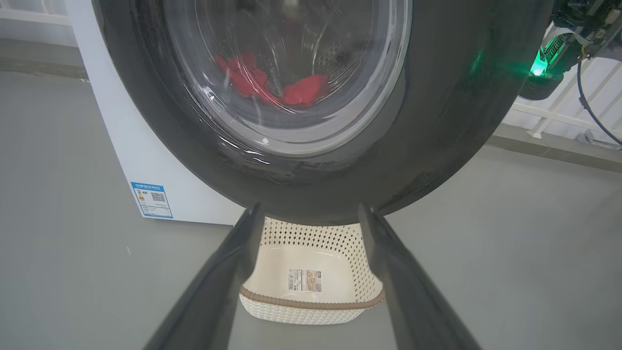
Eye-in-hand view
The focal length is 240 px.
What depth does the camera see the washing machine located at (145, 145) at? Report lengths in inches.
Estimated at 16.6 inches.
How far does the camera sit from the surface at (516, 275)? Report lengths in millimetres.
That's 704 millimetres.
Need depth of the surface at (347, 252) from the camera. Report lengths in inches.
I'd estimate 22.5 inches.
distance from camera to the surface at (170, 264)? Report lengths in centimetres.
Depth: 46.5 centimetres.
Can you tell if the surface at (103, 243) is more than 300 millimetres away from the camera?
yes
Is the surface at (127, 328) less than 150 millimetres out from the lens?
no
